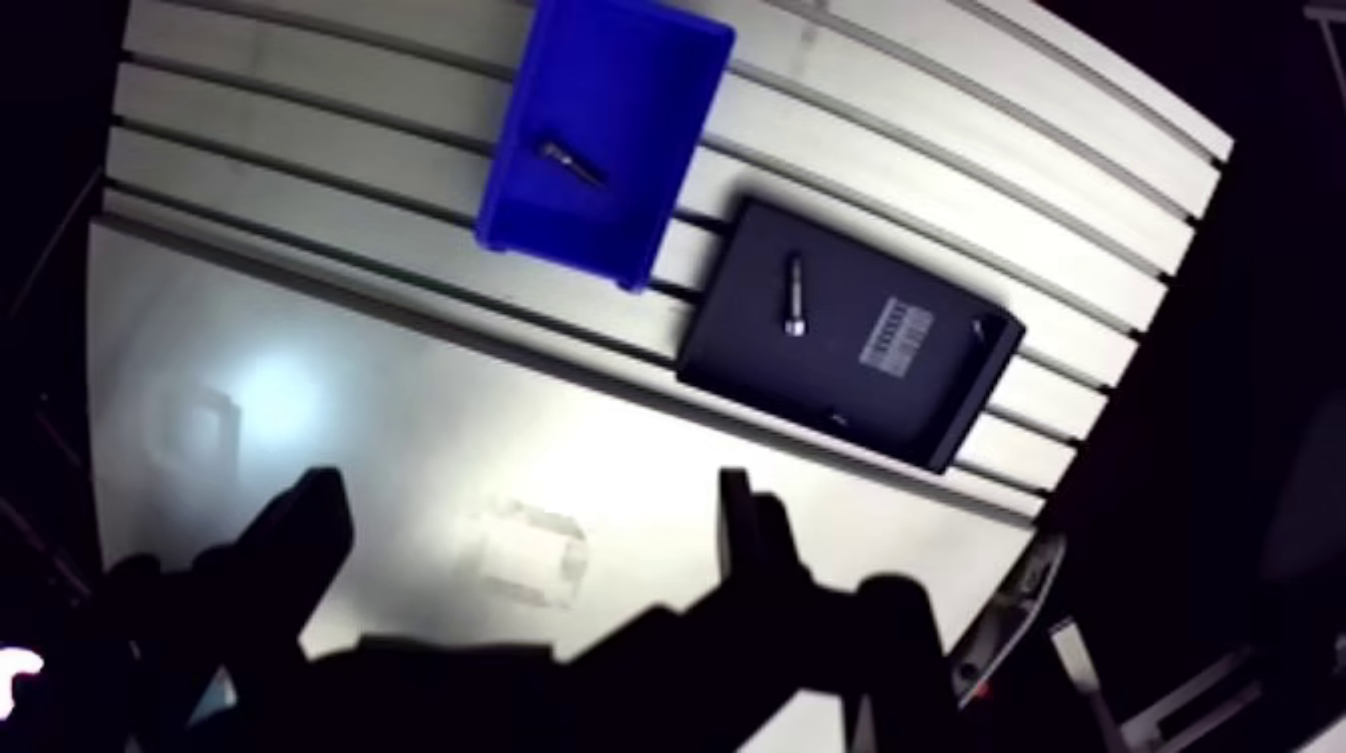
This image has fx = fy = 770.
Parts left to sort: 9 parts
1. How wide is the black tray at pixel (944,411), so I know how far to open the claw, in inches? Number only.
5.1
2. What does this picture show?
A dark gripper reaches over a slotted metal table that holds a blue bin and a black tray, each with a bolt-like metal part inside.
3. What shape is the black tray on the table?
The black tray is rectangular.
4. how far away is the small label at pixel (896,335) from the bolt at pixel (796,293)
Answer in inches. Number only.
3.2
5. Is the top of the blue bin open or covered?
Open
6. Tell me which of the blue bin at pixel (643,115) and the black tray at pixel (944,411) sits nearer to the lens.
blue bin
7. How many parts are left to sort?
9 parts
